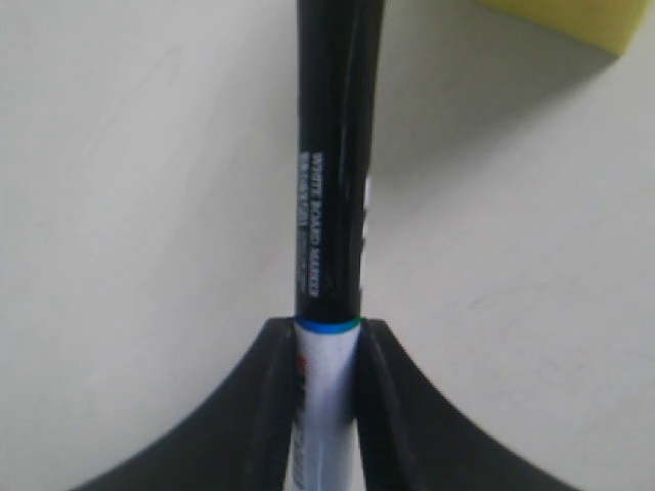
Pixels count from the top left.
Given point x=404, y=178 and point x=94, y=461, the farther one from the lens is point x=94, y=461.
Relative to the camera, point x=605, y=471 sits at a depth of 13.2 cm.
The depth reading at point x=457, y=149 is 14.2 cm.
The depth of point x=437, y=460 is 6.5 cm.
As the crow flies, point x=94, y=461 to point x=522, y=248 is 19.4 cm.
